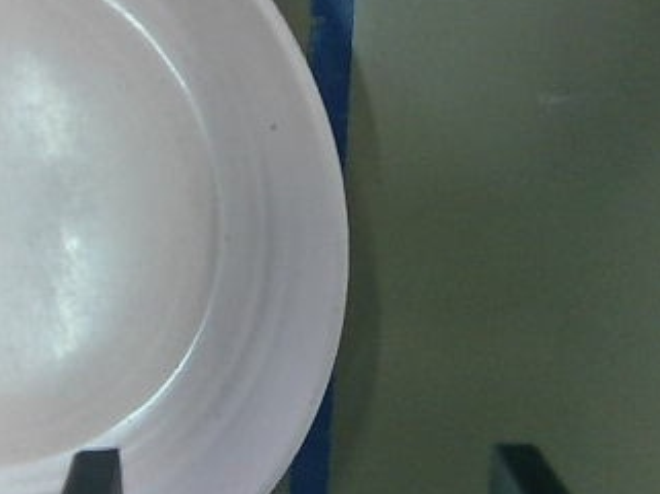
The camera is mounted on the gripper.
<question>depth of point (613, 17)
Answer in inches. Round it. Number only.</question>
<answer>8</answer>
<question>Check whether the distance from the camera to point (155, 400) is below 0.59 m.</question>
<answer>yep</answer>
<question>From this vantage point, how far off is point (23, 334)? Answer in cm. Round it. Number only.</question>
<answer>24</answer>
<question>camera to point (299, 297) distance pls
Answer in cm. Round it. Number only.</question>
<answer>22</answer>
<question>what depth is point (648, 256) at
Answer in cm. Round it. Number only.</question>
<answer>23</answer>
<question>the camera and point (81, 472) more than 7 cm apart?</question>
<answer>yep</answer>
